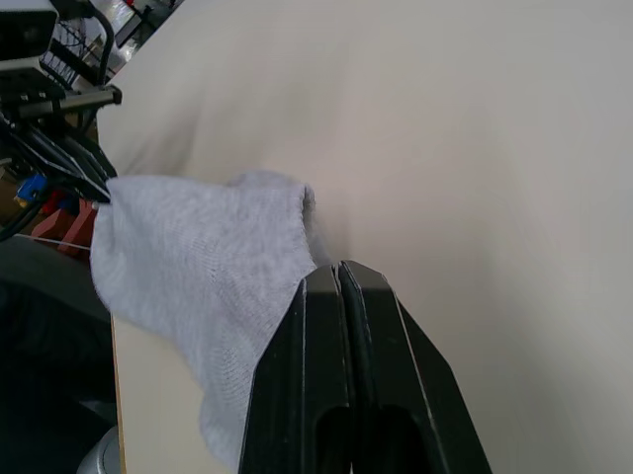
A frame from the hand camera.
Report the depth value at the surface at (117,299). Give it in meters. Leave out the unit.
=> 0.217
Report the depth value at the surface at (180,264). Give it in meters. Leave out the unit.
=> 0.156
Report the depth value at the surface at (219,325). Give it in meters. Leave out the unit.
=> 0.134
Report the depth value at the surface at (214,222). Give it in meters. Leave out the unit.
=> 0.152
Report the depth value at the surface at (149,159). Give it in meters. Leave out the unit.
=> 0.394
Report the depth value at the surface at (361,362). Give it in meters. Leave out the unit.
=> 0.063
